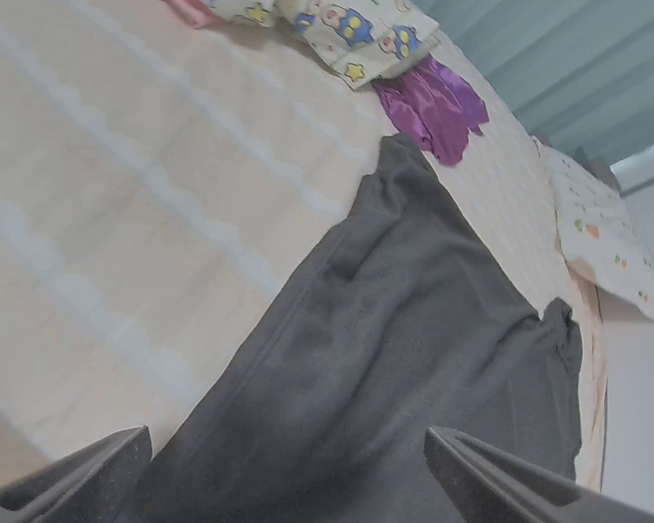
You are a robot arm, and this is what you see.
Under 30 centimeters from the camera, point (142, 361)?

Yes.

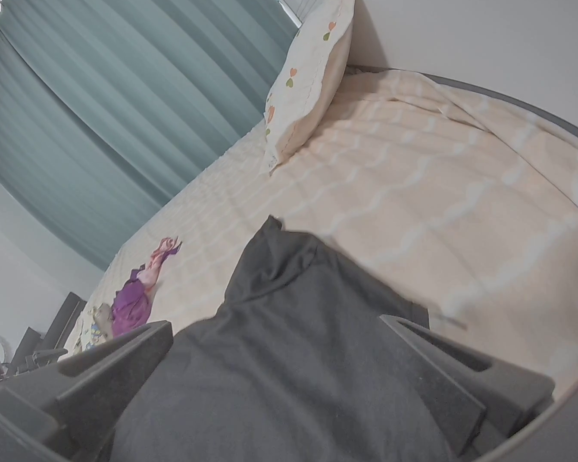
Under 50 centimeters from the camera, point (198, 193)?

No.

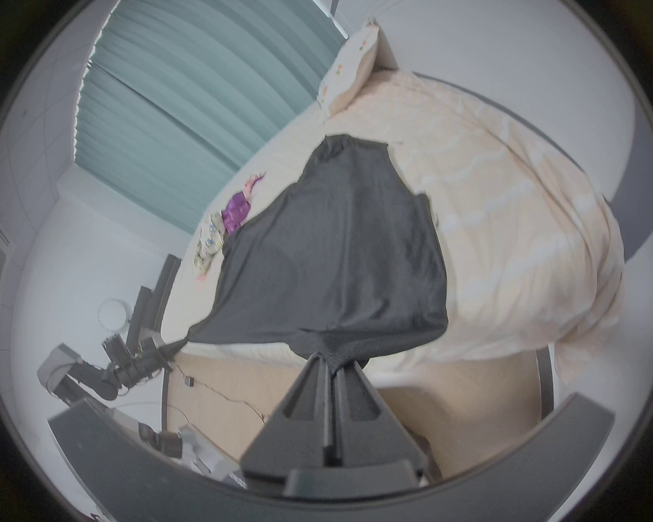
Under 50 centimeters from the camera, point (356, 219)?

Yes.

